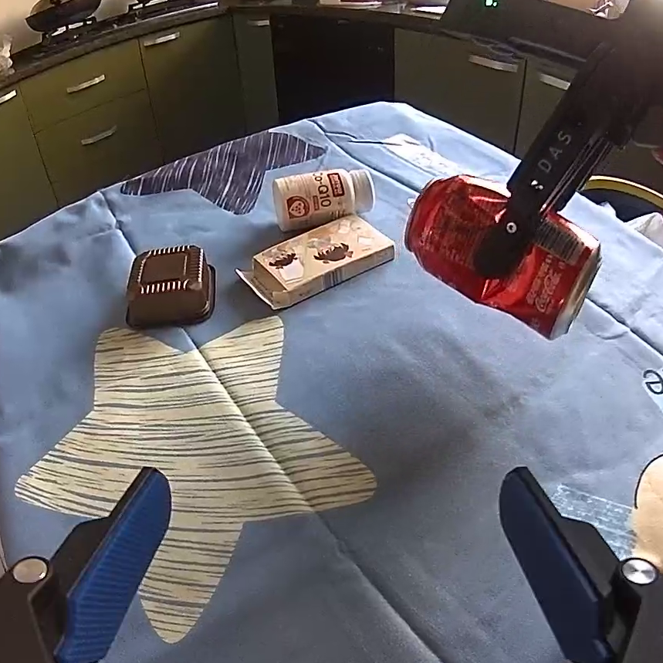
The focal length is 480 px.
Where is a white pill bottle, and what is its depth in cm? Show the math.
Location: (324, 200)
Endpoints: (317, 171), (329, 222)
Size in pixels = √((329 - 317)² + (222 - 171)²) = 52 px
Real size ≈ 4.5 cm
Distance from the camera = focal length × real size / size in pixels = 480 × 4.5 / 52 = 41.5 cm
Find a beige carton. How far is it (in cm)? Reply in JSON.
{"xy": [324, 262], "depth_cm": 35.3}
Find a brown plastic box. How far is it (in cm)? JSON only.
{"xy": [171, 289], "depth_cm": 32.0}
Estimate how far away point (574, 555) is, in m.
0.08
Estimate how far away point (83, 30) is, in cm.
136.1
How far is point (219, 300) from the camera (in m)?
0.35
